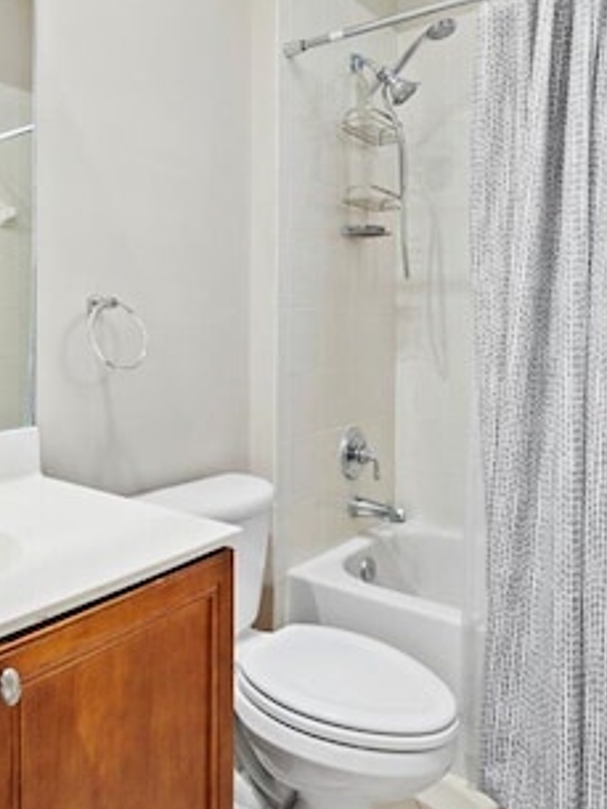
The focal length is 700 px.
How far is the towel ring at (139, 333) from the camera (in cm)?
158.0
